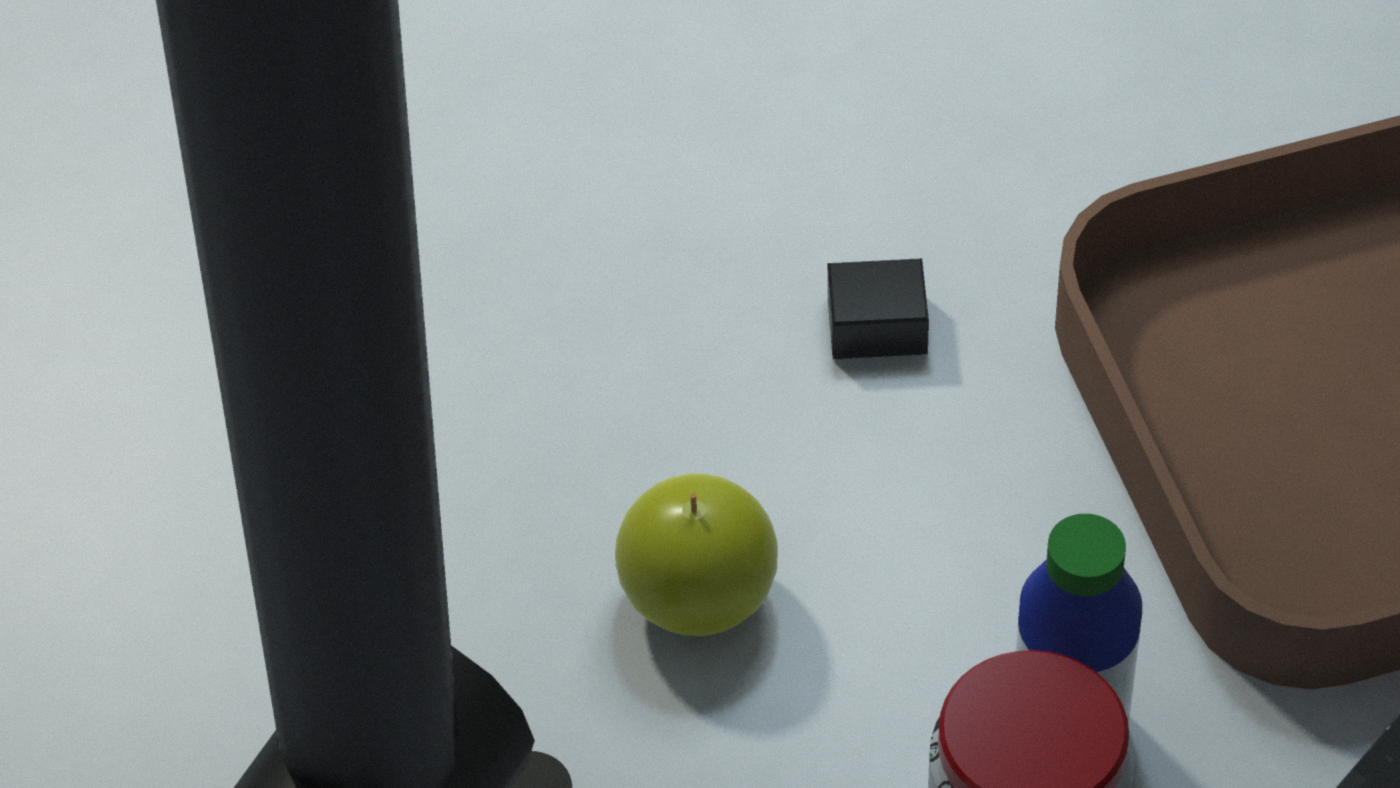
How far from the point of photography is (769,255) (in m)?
1.569

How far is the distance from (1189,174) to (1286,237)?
6.3cm

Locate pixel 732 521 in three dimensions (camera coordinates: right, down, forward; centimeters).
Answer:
(1.3, 5.3, 140.1)

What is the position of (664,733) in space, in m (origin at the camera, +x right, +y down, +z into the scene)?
(-0.015, 0.141, 1.410)

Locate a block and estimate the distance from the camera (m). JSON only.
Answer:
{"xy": [877, 308], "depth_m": 1.513}

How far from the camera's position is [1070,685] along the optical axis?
1291 mm

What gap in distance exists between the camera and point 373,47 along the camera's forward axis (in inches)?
34.66

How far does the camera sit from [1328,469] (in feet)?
4.852

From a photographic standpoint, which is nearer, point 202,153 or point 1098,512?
point 202,153

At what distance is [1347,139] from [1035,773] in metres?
0.414

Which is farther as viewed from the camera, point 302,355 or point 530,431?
point 530,431

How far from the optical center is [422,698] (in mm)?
1129

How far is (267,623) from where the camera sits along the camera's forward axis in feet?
3.599

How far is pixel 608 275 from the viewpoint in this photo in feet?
5.134

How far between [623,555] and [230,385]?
436mm

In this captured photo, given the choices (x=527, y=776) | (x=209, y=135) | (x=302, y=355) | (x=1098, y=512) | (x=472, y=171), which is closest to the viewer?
(x=209, y=135)

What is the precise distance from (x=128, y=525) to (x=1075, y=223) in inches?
17.35

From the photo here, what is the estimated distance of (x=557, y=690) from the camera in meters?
1.424
